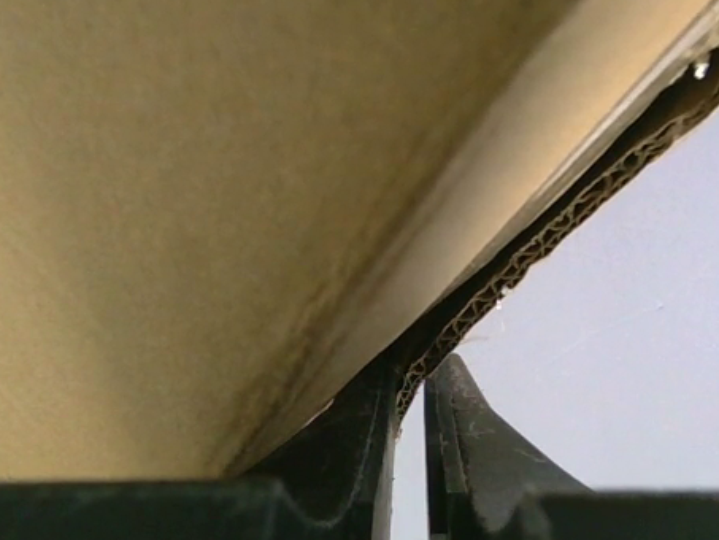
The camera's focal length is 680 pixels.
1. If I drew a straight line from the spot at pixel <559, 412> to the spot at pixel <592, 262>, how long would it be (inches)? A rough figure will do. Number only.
6
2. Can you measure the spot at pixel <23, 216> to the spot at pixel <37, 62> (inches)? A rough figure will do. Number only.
1
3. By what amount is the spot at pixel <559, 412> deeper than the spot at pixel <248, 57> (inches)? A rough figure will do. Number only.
25
